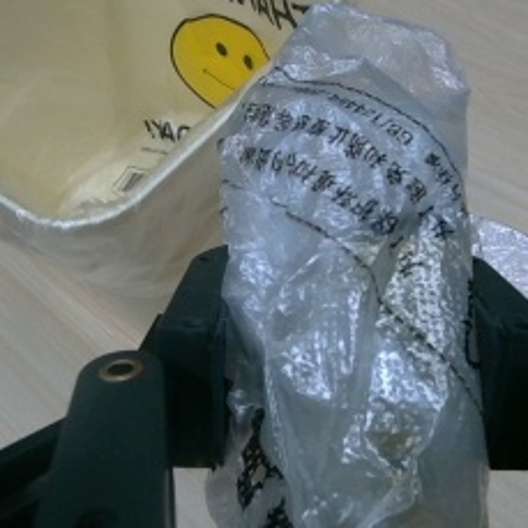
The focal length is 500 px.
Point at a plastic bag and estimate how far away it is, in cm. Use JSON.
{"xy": [356, 453], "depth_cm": 6.8}
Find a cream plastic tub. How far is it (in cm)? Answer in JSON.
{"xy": [44, 84], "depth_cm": 27.0}
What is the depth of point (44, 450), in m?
0.06
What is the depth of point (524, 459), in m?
0.08
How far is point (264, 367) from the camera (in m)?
0.07
